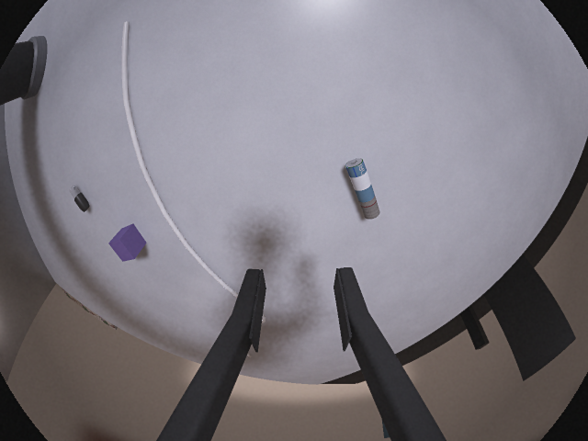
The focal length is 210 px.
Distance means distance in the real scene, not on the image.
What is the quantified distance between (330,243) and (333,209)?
0.039 meters

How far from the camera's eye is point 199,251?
0.205 m

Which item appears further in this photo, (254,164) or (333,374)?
(333,374)

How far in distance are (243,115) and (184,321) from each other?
35.8 centimetres

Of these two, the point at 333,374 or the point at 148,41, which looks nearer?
the point at 148,41

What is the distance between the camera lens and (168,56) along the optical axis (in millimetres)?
98

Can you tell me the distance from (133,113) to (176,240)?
137 millimetres

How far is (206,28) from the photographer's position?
89 mm

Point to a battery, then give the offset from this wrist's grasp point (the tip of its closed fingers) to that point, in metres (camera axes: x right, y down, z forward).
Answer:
(363, 187), offset (0.049, -0.054, 0.046)

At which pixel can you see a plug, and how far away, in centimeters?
(79, 198), 15.3 centimeters

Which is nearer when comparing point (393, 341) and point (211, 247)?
point (211, 247)

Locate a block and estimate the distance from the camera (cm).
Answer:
(128, 243), 17.3 cm

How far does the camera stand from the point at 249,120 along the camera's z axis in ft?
0.435

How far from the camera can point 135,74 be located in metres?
0.101

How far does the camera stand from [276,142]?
14.2 centimetres

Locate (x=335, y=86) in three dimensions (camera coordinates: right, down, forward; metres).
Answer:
(0.029, -0.091, 0.118)

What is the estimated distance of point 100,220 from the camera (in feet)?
0.604

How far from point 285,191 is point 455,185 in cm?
16.4

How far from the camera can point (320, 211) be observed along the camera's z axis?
17.5 centimetres

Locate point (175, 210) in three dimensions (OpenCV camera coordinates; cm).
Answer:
(-11.4, -0.9, 17.6)
